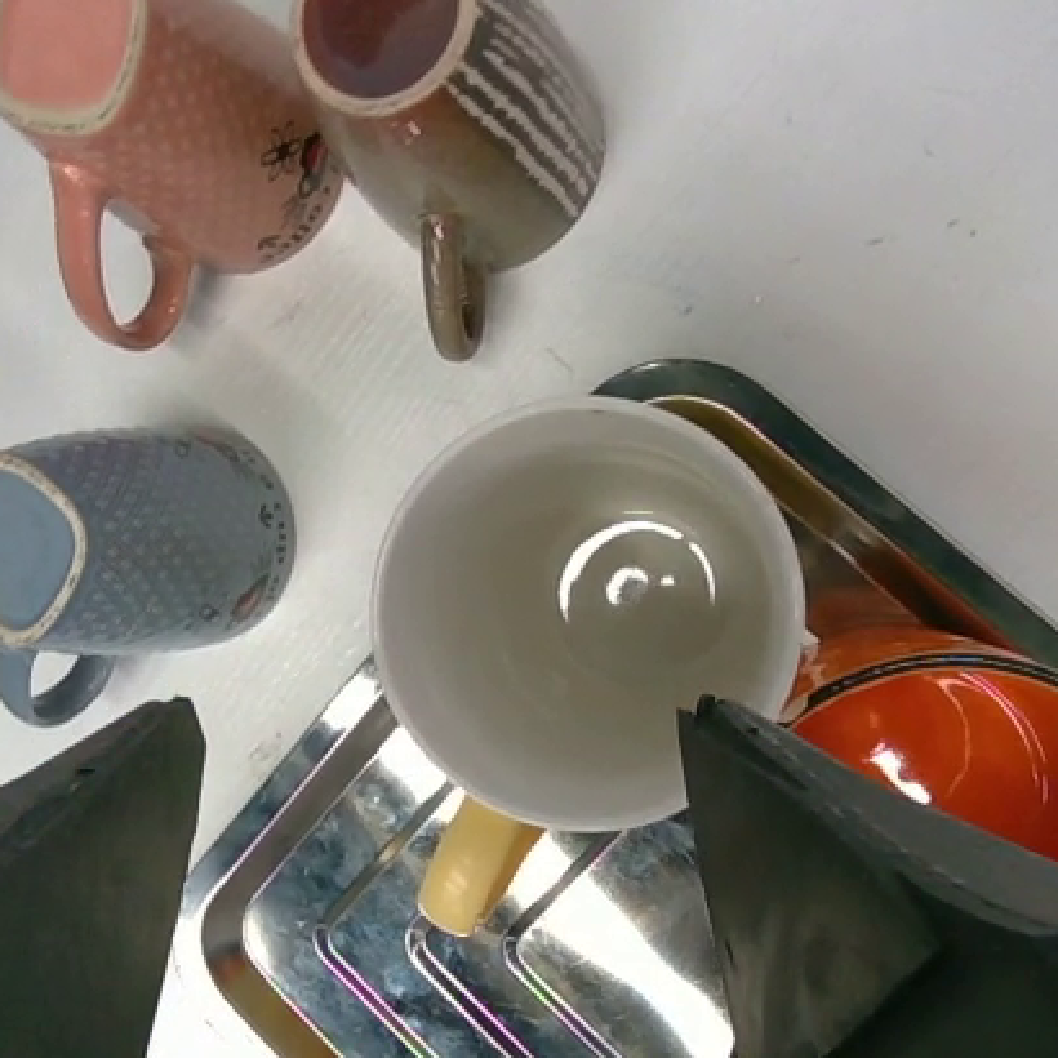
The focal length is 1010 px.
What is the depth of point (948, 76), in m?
0.251
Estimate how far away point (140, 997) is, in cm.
12.6
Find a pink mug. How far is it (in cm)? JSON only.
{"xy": [163, 101], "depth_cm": 22.9}
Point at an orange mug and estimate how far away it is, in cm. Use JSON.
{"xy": [989, 736], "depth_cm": 25.0}
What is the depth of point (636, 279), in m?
0.277
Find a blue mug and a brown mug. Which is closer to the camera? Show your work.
Blue mug: at (104, 543), depth ≈ 23.8 cm
Brown mug: at (460, 114), depth ≈ 21.2 cm
Compare the depths: 21.2 < 23.8
Closer: brown mug
